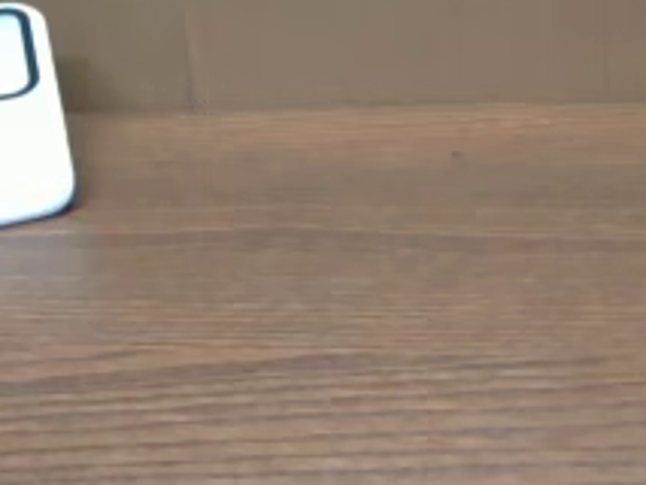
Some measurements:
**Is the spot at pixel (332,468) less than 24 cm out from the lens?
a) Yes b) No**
b) No

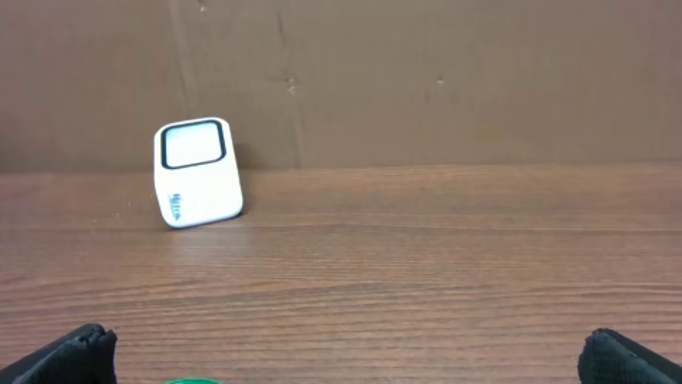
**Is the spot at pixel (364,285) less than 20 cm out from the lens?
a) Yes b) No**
b) No

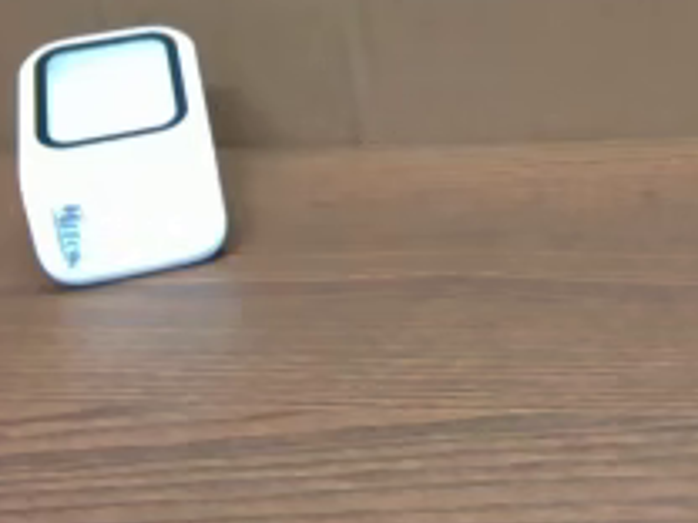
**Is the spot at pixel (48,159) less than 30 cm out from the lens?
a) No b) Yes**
a) No

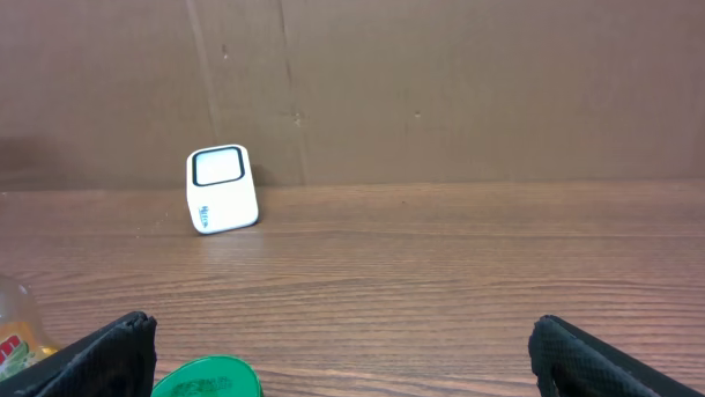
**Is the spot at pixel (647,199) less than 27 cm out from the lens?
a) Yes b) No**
b) No

